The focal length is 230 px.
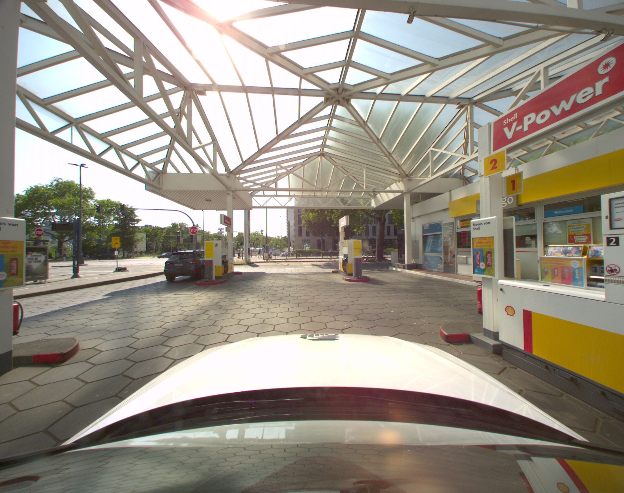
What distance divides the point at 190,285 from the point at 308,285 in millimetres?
5068

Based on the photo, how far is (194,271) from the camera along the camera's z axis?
37.0 feet

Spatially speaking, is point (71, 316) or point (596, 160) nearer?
point (71, 316)

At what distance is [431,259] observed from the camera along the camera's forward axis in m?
13.9

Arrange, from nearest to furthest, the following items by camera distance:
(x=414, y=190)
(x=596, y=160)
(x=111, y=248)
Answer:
(x=596, y=160) → (x=414, y=190) → (x=111, y=248)

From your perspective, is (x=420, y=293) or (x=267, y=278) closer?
(x=420, y=293)

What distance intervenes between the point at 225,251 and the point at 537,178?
12809mm

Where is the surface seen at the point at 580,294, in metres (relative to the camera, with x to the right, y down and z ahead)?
(2.54, 0.47, 2.25)

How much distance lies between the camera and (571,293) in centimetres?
233

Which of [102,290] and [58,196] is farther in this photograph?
[58,196]

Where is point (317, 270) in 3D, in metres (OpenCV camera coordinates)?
(0.10, 1.78, 16.44)

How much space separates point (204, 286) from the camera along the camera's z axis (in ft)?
30.7

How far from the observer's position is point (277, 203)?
775 inches

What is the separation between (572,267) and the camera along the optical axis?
8.34 feet

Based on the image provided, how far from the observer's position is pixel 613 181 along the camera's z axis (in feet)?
18.7

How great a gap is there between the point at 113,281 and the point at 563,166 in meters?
18.5

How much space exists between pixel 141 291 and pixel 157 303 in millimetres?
2883

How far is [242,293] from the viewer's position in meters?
7.77

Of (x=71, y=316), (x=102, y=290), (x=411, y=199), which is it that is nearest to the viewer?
(x=71, y=316)

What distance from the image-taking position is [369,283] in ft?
31.4

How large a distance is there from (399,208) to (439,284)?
488 inches

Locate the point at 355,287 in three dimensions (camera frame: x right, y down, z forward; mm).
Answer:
(1489, 1568, 8851)

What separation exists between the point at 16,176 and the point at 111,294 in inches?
266
